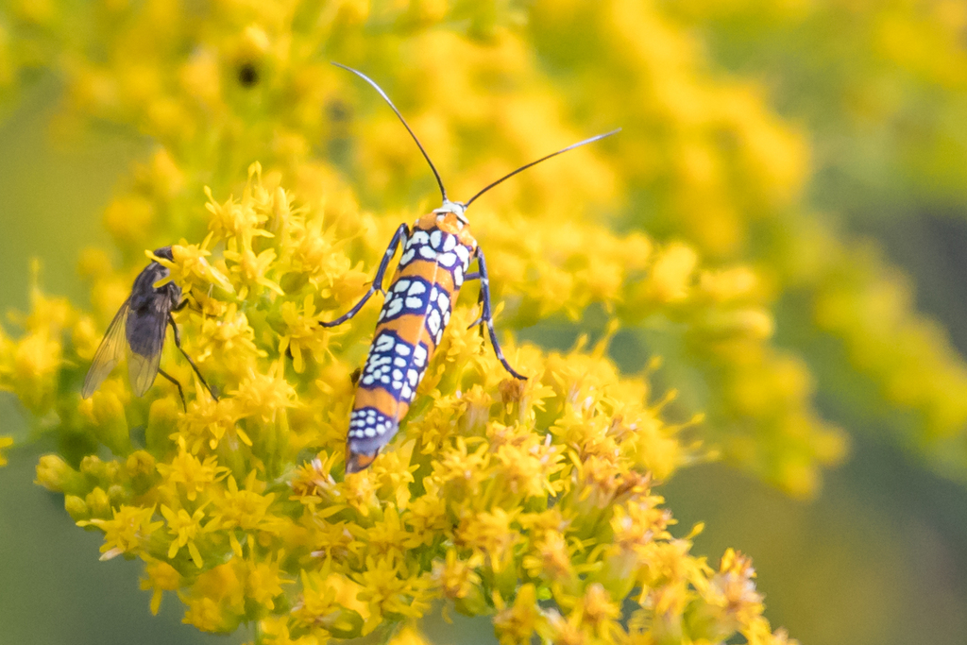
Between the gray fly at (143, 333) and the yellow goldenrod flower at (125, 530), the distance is 0.9cm.
